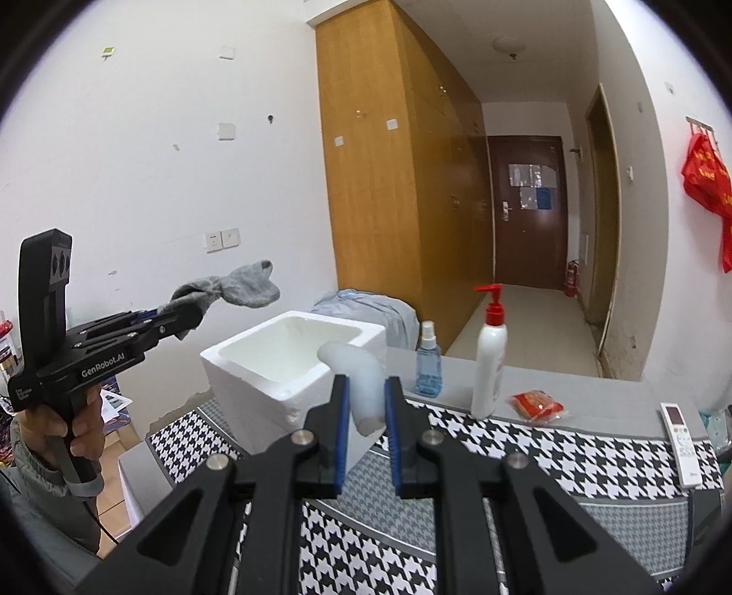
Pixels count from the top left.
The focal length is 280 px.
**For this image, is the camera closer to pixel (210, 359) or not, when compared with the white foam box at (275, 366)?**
yes

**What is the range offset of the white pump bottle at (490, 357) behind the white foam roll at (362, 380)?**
22.1 centimetres

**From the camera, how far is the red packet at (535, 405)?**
34.7 centimetres

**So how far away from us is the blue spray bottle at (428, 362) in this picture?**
43.7 centimetres

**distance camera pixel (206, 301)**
19.6 centimetres

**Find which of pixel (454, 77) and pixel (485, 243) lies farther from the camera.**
pixel (485, 243)

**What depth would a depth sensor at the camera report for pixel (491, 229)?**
326.9 centimetres

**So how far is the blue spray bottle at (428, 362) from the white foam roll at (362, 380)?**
33.5 centimetres

